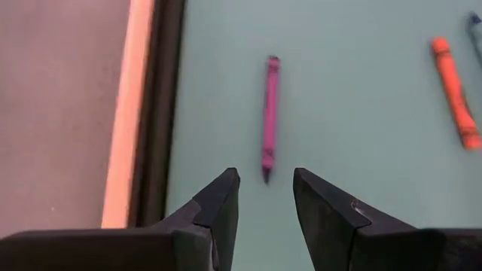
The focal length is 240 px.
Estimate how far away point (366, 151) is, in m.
0.18
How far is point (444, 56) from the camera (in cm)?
18.0
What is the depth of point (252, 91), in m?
0.18
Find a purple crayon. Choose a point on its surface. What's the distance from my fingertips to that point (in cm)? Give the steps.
Where the fingertips would meet: pixel (265, 179), depth ≈ 11.0 cm
Purple crayon: pixel (269, 117), depth ≈ 17.7 cm
Forward = object depth − fingertip depth = 17.7 − 11.0 = 6.7 cm
Right of the fingertips ≈ 0.9 cm
Down from the fingertips ≈ -3.4 cm
Total distance = √(forward² + right² + down²) = √(6.7² + 0.9² + (-3.4)²) = 7.6 cm
